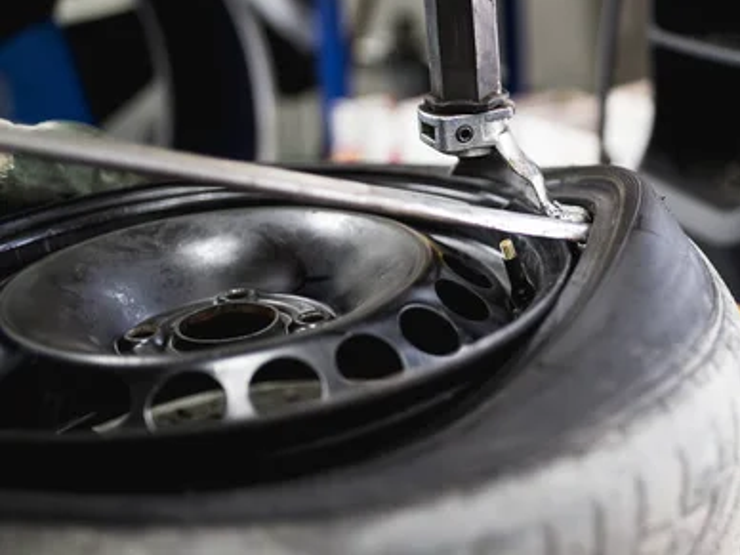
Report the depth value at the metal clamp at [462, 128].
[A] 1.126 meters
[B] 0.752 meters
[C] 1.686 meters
[A] 1.126 meters
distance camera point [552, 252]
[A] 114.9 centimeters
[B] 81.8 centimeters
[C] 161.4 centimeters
[A] 114.9 centimeters
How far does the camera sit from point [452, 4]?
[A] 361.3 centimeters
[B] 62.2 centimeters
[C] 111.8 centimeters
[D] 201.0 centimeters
[C] 111.8 centimeters
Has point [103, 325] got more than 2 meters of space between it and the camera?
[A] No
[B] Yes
[A] No
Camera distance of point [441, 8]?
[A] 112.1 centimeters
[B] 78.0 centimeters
[A] 112.1 centimeters
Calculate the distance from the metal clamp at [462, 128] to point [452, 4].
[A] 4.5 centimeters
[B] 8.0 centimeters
[B] 8.0 centimeters
